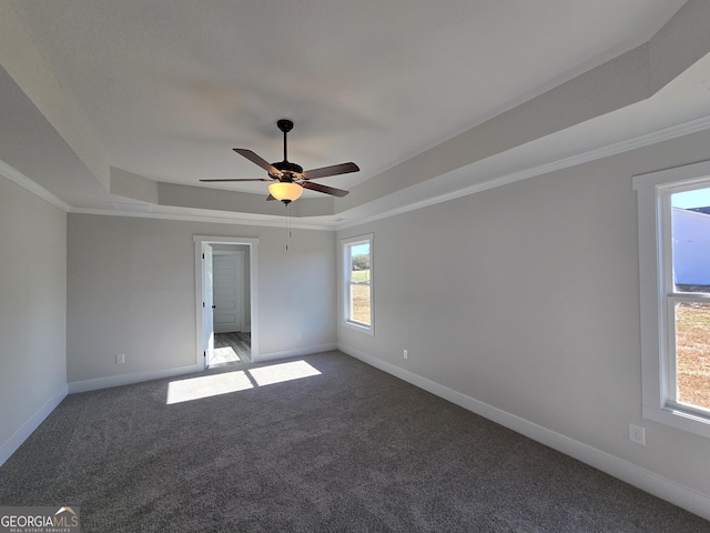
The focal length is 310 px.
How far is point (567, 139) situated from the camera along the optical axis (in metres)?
2.15

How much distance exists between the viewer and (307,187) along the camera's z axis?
2.63 metres

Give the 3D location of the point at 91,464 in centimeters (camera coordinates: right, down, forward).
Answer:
(-212, 159, 247)

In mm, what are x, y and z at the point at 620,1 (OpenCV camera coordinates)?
(1185, -1180, 1368)

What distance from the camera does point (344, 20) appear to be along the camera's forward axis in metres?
1.46

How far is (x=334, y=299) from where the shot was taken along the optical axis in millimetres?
6023

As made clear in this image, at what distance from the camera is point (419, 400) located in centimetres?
366

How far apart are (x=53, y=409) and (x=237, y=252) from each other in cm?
498

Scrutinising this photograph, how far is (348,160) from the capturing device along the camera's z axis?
10.9ft

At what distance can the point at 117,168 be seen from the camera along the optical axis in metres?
3.40

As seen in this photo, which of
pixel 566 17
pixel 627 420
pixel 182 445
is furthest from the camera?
pixel 182 445

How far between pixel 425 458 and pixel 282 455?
119 centimetres

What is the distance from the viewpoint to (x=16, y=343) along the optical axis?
8.98 ft

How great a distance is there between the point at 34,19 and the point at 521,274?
3598mm

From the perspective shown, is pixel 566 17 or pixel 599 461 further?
pixel 599 461

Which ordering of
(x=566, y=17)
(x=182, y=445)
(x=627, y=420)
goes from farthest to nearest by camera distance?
(x=182, y=445) → (x=627, y=420) → (x=566, y=17)

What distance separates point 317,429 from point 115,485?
1.58 m

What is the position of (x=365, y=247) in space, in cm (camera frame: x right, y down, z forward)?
(18, -34, 534)

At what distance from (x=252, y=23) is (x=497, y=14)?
1165 mm

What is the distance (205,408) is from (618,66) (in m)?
4.56

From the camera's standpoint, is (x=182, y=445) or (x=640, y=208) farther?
(x=182, y=445)

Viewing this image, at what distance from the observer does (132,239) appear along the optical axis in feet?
14.2
